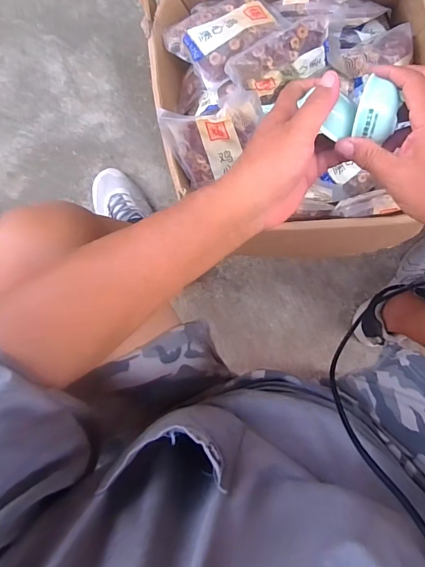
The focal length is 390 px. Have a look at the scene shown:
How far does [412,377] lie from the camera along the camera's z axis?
1.555 ft

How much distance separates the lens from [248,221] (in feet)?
1.044

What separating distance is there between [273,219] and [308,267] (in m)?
0.559

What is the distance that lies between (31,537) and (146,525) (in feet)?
0.204

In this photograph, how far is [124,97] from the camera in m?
0.837

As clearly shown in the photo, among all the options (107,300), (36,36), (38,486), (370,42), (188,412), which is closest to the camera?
(38,486)

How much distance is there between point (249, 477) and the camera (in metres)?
0.320

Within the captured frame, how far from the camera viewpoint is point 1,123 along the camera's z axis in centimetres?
88.1

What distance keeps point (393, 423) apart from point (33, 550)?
1.207 feet

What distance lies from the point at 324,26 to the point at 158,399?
0.497m

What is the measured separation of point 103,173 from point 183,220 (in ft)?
1.998

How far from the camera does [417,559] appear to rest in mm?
265

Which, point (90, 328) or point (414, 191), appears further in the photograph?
point (90, 328)

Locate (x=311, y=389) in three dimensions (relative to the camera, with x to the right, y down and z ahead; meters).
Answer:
(0.120, 0.119, 0.474)

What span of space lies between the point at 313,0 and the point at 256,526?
1.868 feet

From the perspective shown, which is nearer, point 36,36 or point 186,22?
point 186,22

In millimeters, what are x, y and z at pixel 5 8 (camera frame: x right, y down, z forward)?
(-469, -628, 847)

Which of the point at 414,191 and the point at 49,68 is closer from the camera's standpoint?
the point at 414,191

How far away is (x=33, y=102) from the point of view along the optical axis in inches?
34.20

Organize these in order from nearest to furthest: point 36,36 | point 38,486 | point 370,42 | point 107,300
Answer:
point 38,486 < point 107,300 < point 370,42 < point 36,36

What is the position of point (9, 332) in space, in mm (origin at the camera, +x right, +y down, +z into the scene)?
(-141, 29, 312)

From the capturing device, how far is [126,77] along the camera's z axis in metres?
0.828

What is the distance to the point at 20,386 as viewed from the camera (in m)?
0.301
